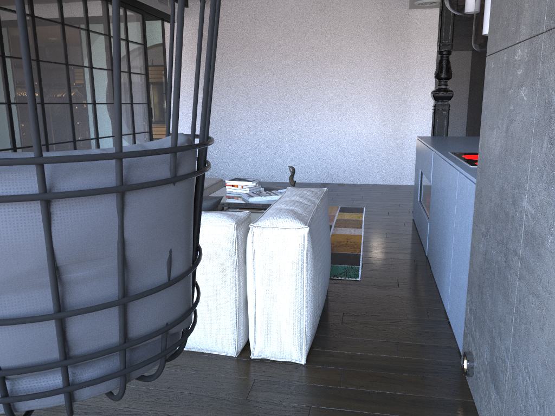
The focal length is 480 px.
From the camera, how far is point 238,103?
7.26 m

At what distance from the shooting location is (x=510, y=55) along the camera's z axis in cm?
156

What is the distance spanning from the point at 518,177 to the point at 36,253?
4.25 ft

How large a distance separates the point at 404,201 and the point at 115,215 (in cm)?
532

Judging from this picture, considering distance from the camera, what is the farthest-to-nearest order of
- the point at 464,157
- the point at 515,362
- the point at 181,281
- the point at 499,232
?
the point at 464,157, the point at 499,232, the point at 515,362, the point at 181,281

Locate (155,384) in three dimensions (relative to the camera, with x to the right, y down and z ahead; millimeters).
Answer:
(-518, 741, 2047)

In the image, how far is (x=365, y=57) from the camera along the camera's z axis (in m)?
6.77

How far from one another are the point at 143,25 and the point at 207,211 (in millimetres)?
4779

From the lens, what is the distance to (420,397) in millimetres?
1946

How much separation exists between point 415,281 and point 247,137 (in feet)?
15.2

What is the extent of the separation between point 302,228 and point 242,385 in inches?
28.0

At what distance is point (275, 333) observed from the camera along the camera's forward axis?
218 centimetres

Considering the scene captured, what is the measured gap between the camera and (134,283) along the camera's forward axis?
913 mm

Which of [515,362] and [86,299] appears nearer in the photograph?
[86,299]

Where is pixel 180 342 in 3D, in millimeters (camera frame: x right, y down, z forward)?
(-210, 283, 1037)

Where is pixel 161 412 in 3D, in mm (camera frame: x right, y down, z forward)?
(-451, 781, 1863)

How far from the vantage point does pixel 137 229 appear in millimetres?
868

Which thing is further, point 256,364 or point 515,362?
point 256,364

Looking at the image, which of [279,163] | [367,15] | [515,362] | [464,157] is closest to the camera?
[515,362]

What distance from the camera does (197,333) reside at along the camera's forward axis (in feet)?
7.41

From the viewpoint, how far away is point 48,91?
4470 millimetres

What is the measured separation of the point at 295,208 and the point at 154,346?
4.71 feet

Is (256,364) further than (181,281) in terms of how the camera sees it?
Yes
